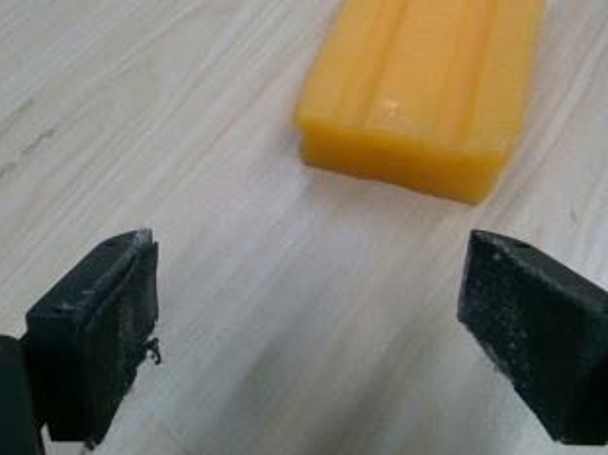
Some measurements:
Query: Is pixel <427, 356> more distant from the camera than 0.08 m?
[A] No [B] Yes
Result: B
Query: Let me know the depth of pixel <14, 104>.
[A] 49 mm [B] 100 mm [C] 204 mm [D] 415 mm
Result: C
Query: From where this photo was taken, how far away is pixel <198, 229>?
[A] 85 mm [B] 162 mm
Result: B
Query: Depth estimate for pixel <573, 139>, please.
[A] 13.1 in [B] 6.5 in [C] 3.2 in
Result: B
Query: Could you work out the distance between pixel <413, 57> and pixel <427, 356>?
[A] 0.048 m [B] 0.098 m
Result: B
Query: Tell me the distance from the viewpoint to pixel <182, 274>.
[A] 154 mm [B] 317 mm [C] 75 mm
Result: A
